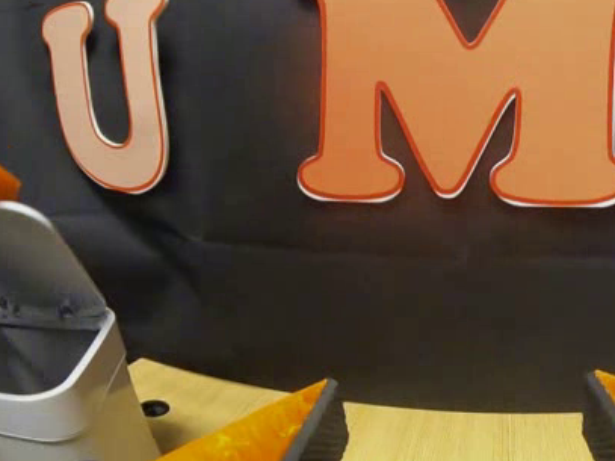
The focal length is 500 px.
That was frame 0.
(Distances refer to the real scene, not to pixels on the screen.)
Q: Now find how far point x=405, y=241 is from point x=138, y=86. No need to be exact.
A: Roughly 41 centimetres.
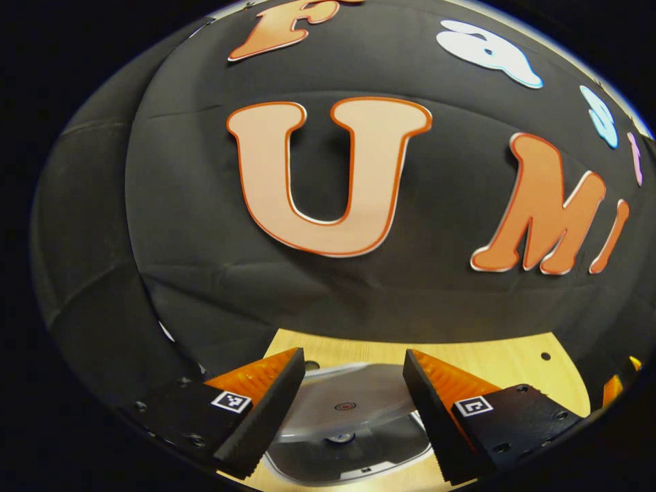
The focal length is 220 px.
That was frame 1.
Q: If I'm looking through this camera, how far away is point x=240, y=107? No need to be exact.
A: Its depth is about 32 centimetres.
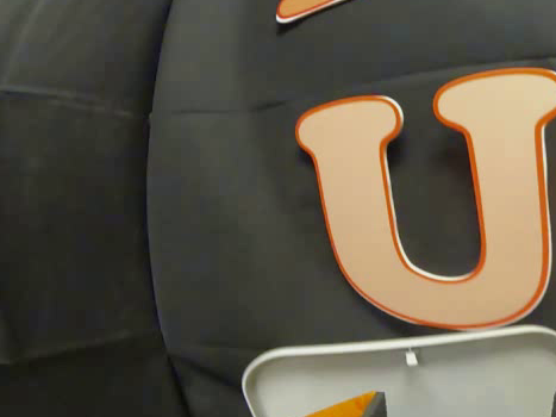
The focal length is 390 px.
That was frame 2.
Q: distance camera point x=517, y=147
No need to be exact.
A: Depth: 36 centimetres.
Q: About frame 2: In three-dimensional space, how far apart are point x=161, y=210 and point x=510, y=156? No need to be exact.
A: Roughly 55 centimetres in a straight line.
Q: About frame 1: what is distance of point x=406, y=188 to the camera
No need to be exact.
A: Approximately 36 centimetres.
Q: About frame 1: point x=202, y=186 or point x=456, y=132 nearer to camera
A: Point x=456, y=132 is closer to the camera.
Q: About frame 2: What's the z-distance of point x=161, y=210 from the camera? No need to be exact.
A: It's about 65 centimetres away.
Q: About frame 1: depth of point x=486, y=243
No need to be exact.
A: Approximately 38 centimetres.
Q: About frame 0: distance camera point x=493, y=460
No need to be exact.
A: Looks like 54 centimetres.
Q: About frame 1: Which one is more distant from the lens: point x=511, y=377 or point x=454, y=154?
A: Point x=511, y=377 is the farther one.
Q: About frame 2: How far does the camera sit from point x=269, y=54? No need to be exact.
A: Somewhere near 61 centimetres.
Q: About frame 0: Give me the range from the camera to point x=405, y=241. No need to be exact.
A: That's 55 centimetres.
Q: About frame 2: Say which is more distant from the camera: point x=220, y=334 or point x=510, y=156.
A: The more distant is point x=220, y=334.
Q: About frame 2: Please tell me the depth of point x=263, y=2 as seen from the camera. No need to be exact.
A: It's 62 centimetres away.
